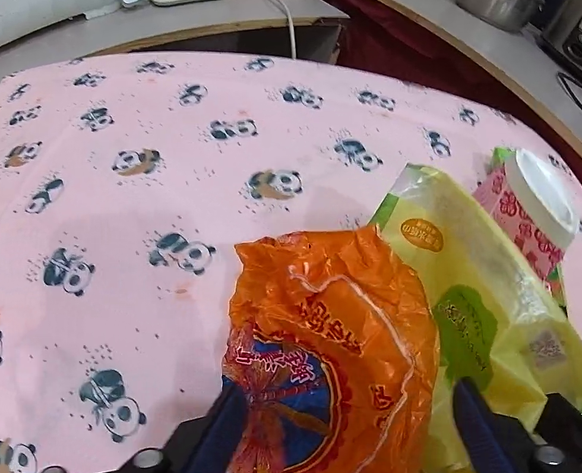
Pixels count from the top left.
Which is closer to the camera if you compare pixel (285, 66) and pixel (299, 260)? Answer in JSON.
=> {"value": "pixel (299, 260)"}
How far back from the lens is pixel (291, 8) (millimetres)? Answer in JSON.
=> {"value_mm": 537}
Can you tell if pixel (516, 194) is closer to the camera than pixel (305, 253)? Answer in JSON.
=> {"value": false}
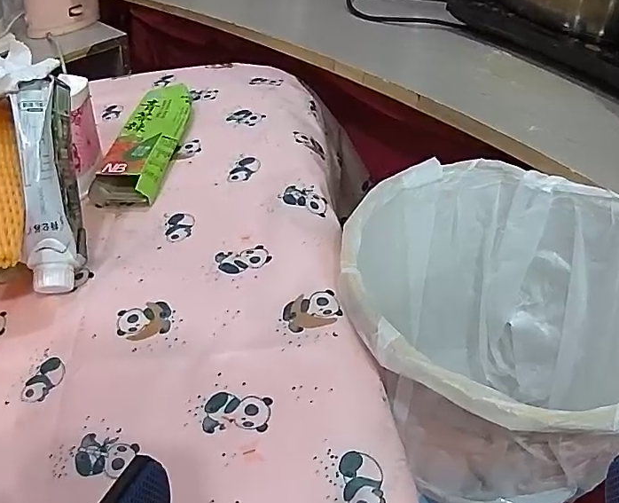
Which is closer to the camera if you compare pixel (243, 416) and pixel (445, 315)? Answer in JSON.
=> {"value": "pixel (243, 416)"}
How far back from the lens is pixel (198, 407) (millimetres)? Answer in JSON.
=> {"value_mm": 272}
Can you tell if pixel (319, 344) is closer to the camera than pixel (334, 487)? Answer in JSON.
=> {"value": false}
